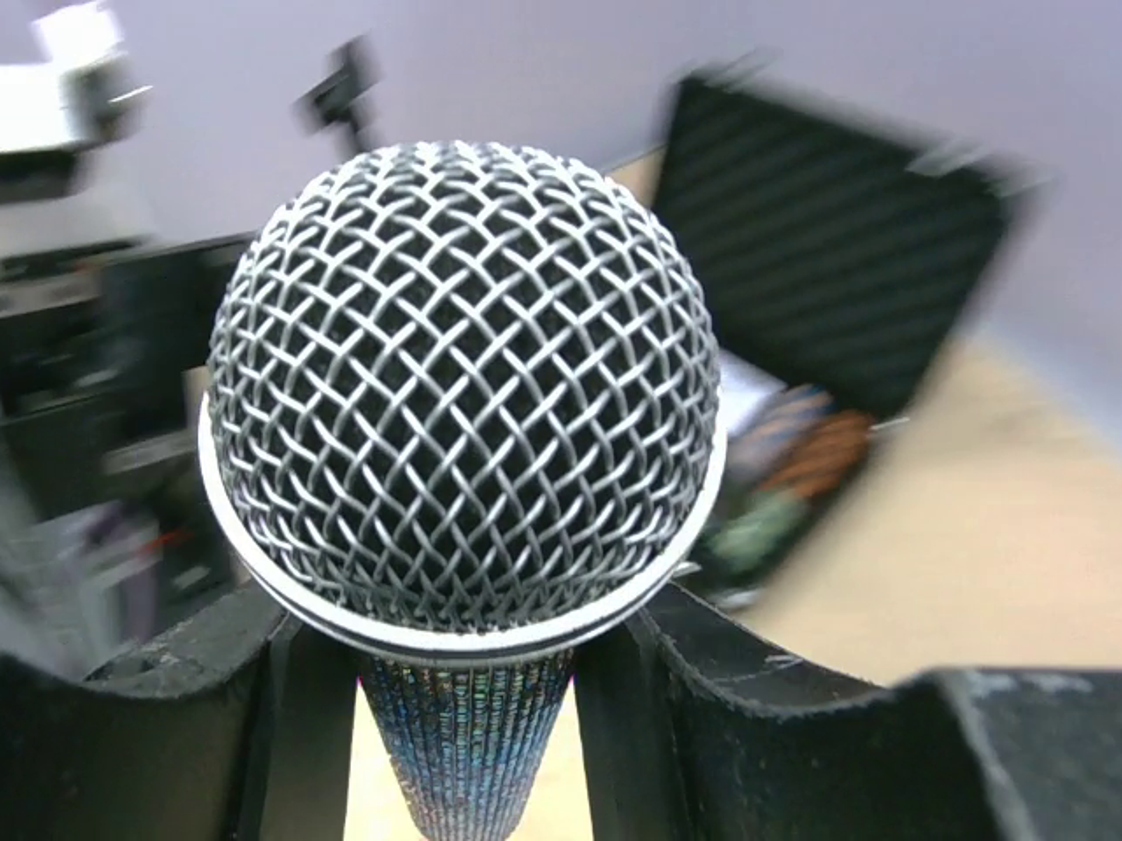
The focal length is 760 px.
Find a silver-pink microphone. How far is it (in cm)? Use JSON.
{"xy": [463, 386], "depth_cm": 6.9}
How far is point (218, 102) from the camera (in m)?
0.760
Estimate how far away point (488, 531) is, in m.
0.072
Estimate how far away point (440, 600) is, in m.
0.076
